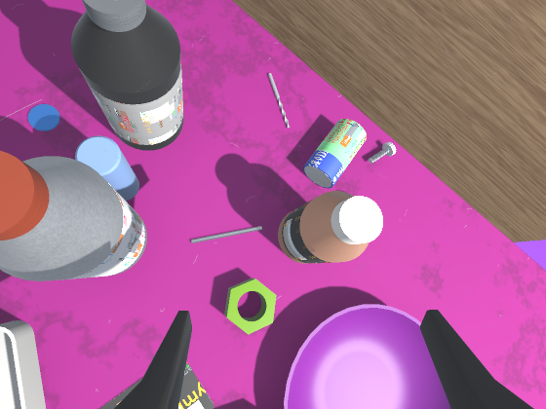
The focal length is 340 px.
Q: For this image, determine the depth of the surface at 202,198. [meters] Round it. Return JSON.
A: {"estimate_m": 0.31}
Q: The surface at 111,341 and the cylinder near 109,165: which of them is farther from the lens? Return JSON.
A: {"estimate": "surface at 111,341"}
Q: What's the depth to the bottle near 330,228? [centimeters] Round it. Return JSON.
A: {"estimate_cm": 23}
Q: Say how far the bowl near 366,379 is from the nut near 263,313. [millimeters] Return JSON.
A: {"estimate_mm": 114}
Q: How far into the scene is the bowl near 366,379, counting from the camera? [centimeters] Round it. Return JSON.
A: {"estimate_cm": 31}
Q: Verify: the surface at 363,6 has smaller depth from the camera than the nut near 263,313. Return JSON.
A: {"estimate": false}
